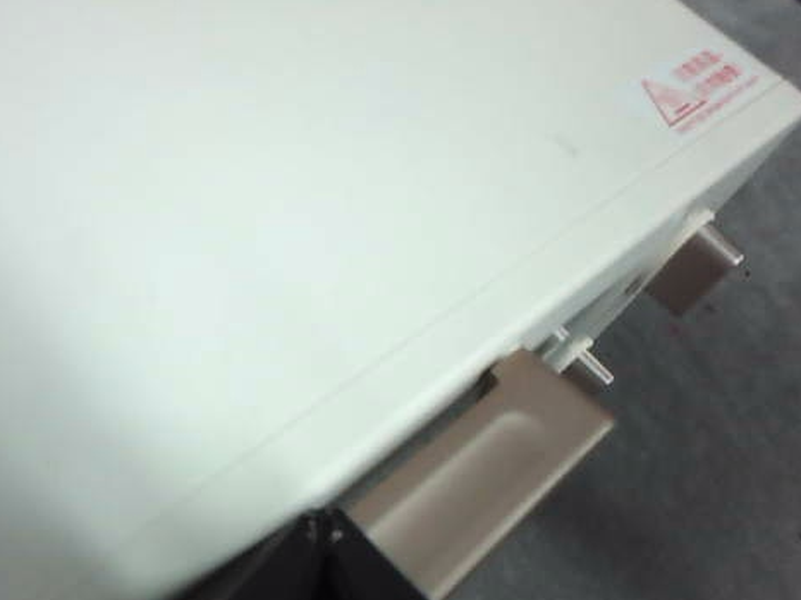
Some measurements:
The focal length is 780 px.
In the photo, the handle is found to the right of the gripper.
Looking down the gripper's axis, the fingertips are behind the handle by 3.5 cm.
